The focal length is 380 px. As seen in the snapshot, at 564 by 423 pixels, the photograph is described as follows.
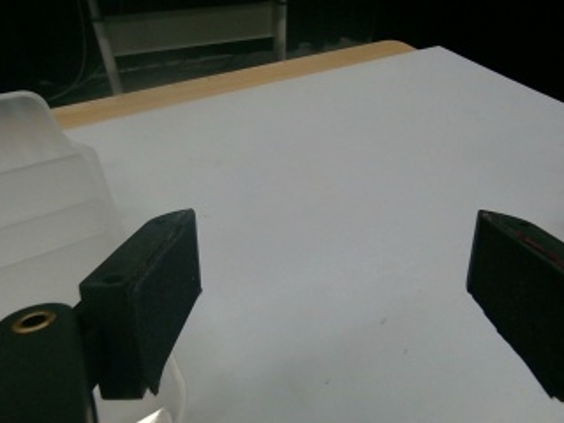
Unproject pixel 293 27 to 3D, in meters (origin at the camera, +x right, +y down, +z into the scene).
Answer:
(0.058, -0.913, 1.881)

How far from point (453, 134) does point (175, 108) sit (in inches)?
11.72

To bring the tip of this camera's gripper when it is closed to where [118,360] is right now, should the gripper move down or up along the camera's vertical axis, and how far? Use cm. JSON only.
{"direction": "down", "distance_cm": 2.0}

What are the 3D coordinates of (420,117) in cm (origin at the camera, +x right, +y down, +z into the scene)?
(15.4, -10.5, 41.7)

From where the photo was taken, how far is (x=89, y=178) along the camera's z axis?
0.841 feet

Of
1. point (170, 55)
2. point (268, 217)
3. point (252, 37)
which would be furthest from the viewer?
point (170, 55)

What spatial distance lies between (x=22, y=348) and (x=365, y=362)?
0.193 meters

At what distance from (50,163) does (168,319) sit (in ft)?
0.692

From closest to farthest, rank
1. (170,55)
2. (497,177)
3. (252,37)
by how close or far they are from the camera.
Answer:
(497,177) < (252,37) < (170,55)

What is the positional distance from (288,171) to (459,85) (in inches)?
11.42

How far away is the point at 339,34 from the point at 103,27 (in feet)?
4.040

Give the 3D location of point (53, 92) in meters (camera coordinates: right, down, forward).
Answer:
(-0.864, -0.451, 1.468)

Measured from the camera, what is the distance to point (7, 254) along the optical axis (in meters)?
0.215

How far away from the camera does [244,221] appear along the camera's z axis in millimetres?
296

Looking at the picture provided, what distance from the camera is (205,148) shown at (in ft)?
1.187

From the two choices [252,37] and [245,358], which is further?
[252,37]

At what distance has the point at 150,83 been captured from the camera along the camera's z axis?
1595 mm

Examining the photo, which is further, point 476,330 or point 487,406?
point 476,330

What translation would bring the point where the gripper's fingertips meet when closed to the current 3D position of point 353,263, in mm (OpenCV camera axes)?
(35, 30, 155)

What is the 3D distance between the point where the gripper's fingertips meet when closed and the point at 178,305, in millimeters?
49

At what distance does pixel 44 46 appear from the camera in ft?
4.478

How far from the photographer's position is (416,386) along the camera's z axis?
0.207m

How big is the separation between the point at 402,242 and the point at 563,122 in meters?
0.295

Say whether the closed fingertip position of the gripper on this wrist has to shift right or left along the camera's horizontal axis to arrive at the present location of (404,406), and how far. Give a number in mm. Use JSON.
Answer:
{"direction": "right", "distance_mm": 50}

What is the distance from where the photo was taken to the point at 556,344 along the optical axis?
0.226ft

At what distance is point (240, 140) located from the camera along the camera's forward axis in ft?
1.229

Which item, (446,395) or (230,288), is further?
(230,288)
